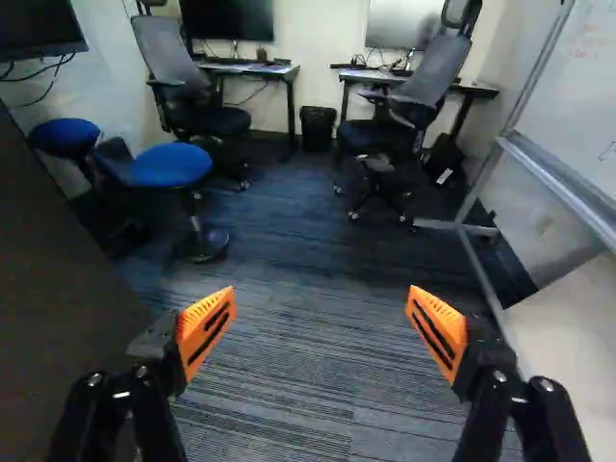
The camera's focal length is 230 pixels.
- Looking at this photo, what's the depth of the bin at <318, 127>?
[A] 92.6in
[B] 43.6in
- A
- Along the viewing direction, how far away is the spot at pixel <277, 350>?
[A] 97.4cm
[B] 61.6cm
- A
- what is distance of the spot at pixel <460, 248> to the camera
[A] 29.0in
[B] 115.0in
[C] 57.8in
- C
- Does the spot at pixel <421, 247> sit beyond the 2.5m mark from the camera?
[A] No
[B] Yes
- A
